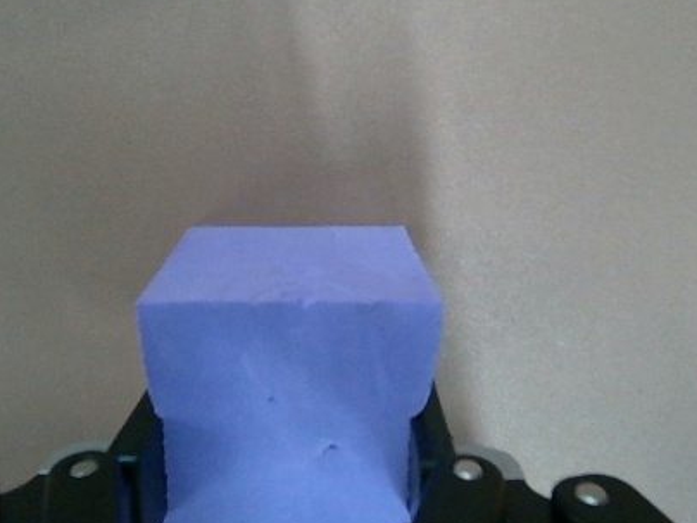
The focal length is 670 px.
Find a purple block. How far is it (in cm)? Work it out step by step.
Pixel: (292, 339)
Edge pixels: (153, 403), (424, 400)
Apparent span = sqrt((424 - 153)**2 + (403 - 400)**2) = 271 px
Real span ~ 5.3 cm
Distance from the camera = focal length * real span / apparent span = 670 * 5.3 / 271 = 13.1 cm
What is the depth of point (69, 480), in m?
0.111
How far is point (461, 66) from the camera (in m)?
0.182
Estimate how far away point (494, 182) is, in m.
0.188
